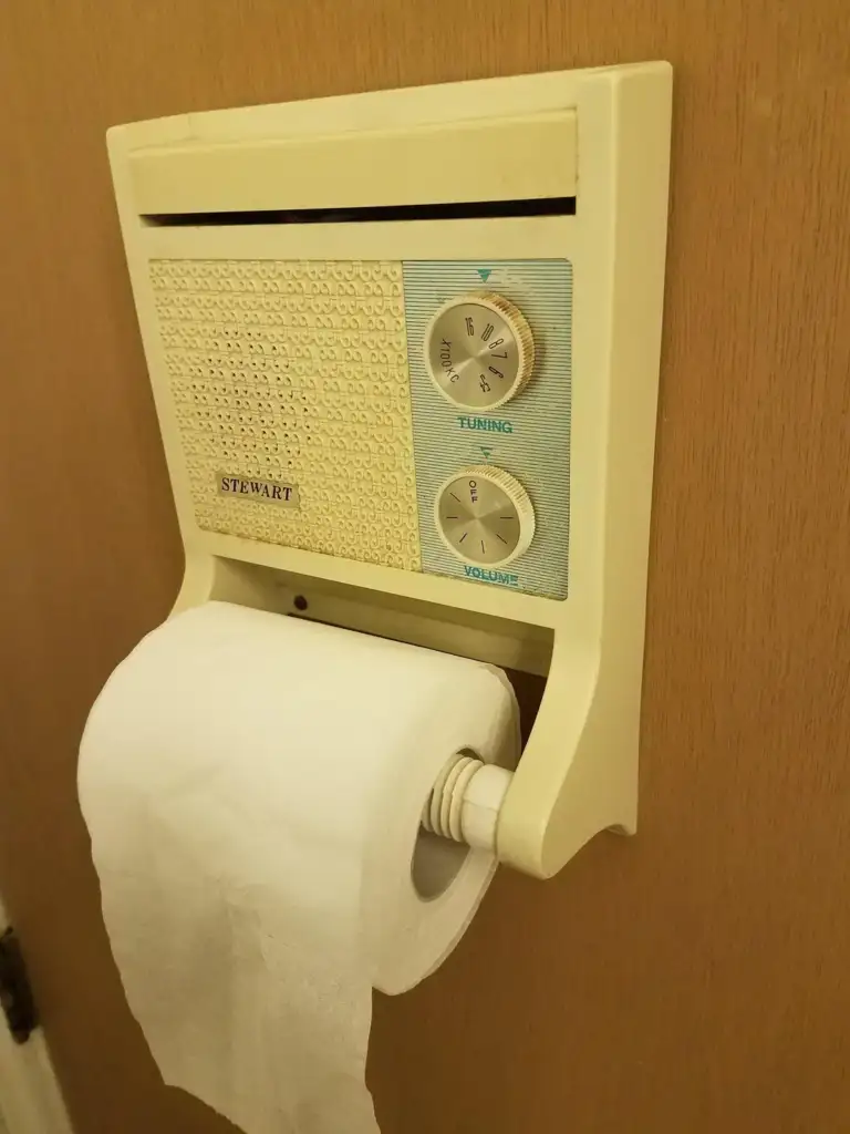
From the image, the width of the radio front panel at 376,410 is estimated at 14.2 cm.
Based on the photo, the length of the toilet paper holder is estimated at 25.9 cm.
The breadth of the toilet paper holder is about 16.9 cm.
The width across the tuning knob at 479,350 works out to 3.7 cm.
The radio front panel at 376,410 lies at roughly 50.9 cm from the camera.
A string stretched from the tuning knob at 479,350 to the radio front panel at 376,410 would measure 5.1 cm.
